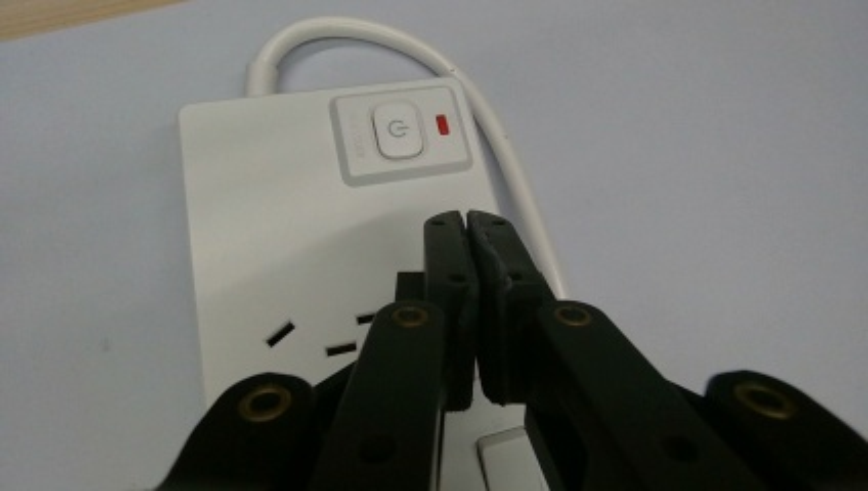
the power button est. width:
1.2 centimetres
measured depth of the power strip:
12.5 centimetres
